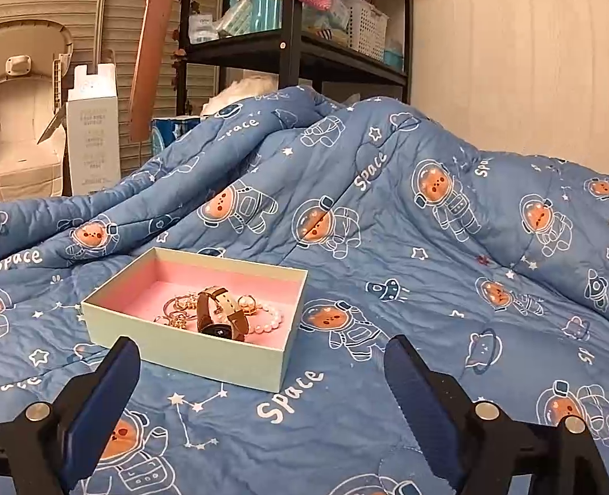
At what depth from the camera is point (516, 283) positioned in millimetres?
479

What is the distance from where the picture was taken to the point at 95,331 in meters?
0.290

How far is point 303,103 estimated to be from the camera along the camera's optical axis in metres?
0.693

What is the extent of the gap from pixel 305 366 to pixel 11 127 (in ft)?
4.865

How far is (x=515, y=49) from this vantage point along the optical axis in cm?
101.0

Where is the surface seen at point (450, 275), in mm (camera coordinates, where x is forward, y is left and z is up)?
(484, -217, -41)

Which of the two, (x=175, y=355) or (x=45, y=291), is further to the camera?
(x=45, y=291)

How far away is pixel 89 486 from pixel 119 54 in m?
1.766

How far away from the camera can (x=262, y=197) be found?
490 millimetres

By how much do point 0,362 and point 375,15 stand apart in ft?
4.520

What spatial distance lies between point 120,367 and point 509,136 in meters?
1.446

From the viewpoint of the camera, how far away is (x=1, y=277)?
12.18 inches

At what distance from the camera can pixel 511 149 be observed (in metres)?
1.161

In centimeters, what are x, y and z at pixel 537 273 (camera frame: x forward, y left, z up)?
(46.1, -36.9, -4.1)

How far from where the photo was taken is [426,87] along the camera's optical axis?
4.299 ft

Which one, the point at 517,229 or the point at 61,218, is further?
the point at 517,229

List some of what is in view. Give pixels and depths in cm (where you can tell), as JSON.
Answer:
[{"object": "blue space-print quilt", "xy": [432, 273], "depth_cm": 48.9}, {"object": "pearl bracelet", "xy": [272, 324]}, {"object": "box", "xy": [204, 359], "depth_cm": 27.7}, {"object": "watch", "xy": [222, 311]}]

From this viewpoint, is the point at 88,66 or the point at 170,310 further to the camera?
the point at 88,66
